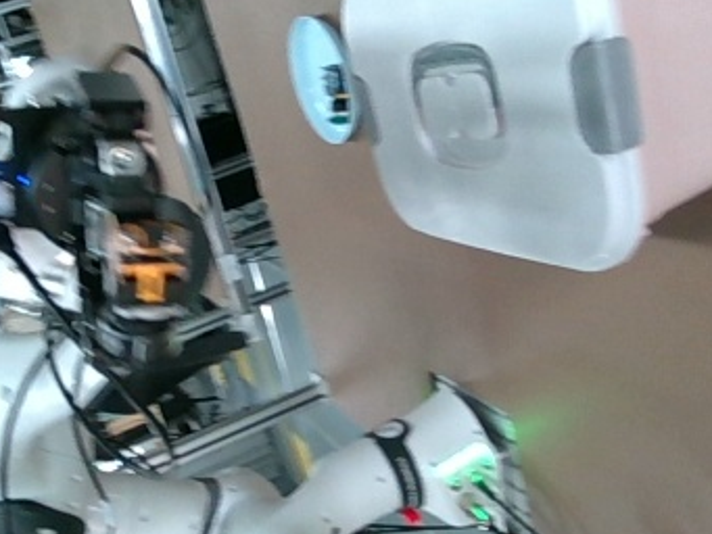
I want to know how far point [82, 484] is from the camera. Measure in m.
approx. 0.776 m
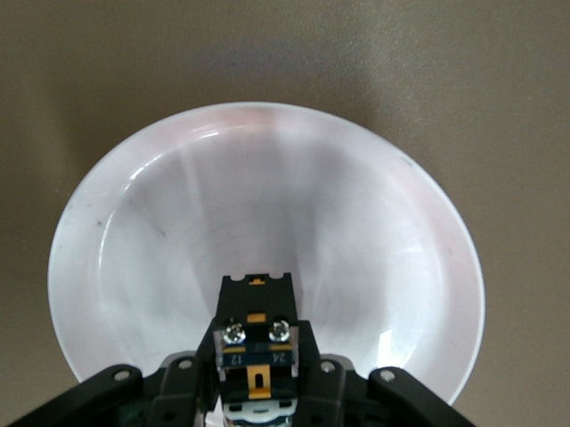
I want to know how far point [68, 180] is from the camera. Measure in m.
approx. 0.152 m
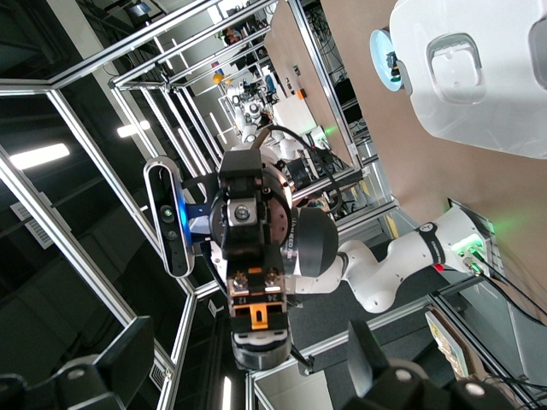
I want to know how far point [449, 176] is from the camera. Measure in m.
approx. 0.961 m
